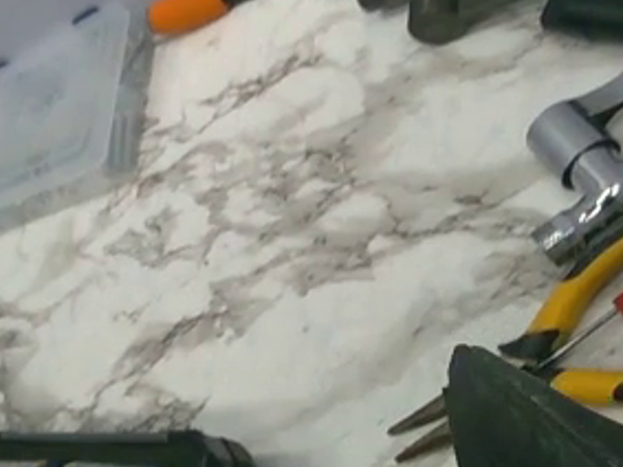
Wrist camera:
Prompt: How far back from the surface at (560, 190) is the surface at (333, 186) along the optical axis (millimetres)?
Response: About 85 mm

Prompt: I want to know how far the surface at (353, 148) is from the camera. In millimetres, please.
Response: About 491 mm

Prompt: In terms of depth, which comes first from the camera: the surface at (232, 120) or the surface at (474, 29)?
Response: The surface at (474, 29)

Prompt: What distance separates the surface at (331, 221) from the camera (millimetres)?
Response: About 481 mm

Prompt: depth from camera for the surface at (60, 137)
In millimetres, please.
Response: About 638 mm

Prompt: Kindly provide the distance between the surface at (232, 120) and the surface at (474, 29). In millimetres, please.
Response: About 171 mm

